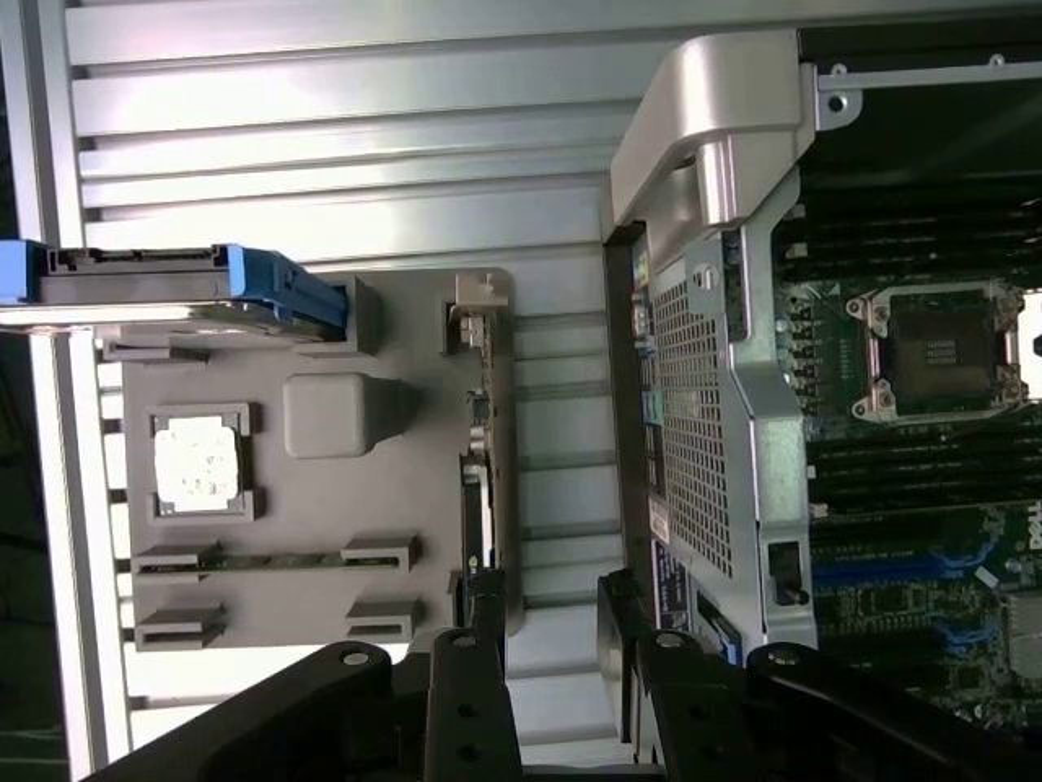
### Can I get the width of the CPU socket?
[1] 14.4 centimeters [2] 8.1 centimeters [3] 4.5 centimeters
[2]

